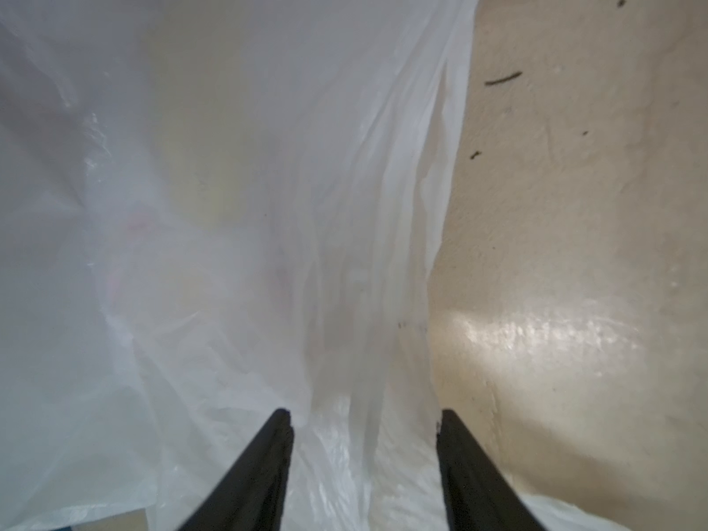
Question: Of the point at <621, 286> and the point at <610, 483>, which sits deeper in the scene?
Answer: point at <610, 483>

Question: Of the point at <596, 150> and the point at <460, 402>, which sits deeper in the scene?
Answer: point at <460, 402>

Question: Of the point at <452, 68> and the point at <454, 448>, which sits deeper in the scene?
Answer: point at <452, 68>

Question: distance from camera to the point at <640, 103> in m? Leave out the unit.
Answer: 0.084

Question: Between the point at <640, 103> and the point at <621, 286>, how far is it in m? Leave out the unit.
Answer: 0.055

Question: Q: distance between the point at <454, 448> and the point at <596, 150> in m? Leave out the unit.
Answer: 0.096

